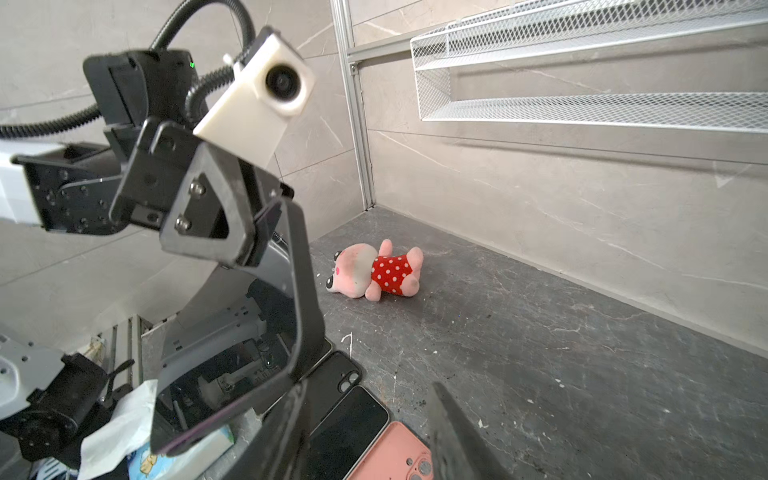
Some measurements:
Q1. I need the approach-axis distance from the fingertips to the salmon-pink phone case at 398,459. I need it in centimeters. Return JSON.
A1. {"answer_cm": 12.1}

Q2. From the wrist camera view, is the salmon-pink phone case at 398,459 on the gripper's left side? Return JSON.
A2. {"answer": false}

